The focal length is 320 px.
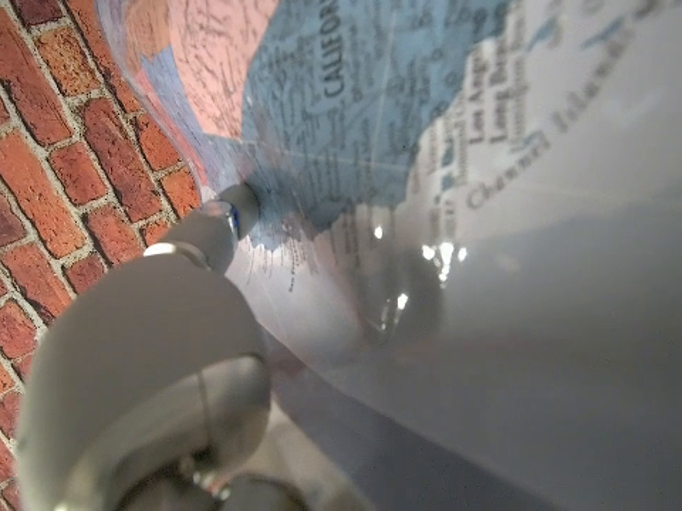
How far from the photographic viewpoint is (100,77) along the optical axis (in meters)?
0.468

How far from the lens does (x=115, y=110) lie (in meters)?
0.481

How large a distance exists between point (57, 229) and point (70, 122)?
6.27 inches

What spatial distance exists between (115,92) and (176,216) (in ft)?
0.668

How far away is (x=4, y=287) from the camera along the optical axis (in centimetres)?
43.6

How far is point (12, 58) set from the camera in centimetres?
41.7

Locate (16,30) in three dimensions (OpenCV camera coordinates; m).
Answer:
(-0.485, -0.311, 0.417)

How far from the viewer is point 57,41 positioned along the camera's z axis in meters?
0.439

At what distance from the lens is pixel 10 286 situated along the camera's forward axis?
0.439 meters

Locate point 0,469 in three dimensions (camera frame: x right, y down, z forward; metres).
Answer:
(-0.584, 0.339, 0.459)

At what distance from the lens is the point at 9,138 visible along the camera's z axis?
0.422m

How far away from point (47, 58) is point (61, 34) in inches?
1.62

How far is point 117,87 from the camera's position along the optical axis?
47.8cm

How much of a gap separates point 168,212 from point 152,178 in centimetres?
5.8
